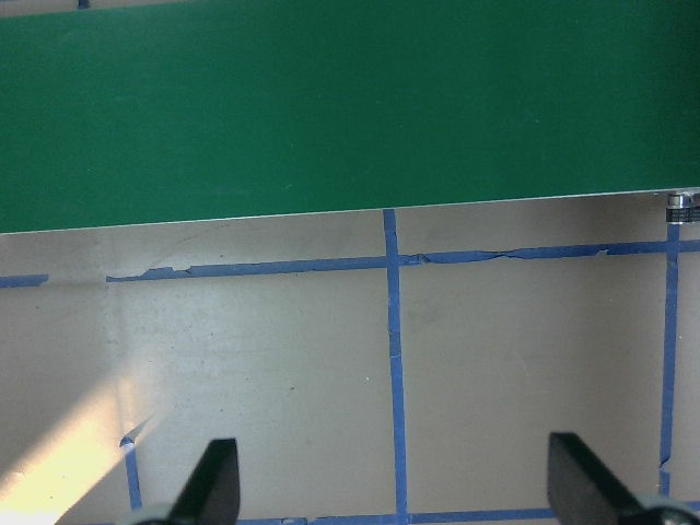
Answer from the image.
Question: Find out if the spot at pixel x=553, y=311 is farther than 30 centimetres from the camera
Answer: Yes.

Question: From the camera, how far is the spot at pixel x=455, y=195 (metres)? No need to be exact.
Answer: 0.36 metres.

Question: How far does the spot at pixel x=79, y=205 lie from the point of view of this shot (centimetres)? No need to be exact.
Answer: 36 centimetres.

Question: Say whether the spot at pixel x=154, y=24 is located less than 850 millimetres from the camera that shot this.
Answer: Yes.

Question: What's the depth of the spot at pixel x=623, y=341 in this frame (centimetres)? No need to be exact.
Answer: 44 centimetres.

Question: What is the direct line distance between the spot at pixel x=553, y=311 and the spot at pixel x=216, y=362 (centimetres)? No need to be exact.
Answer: 30 centimetres.

